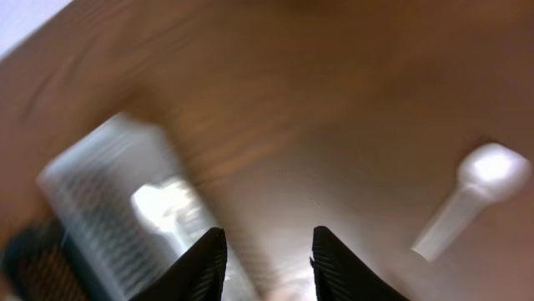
### In this picture, how far from the camera is the white spoon @ (494, 170)?
I'd estimate 337 millimetres.

### The white spoon @ (494, 170), relative to the gripper: left side or right side?
Right, that's it.

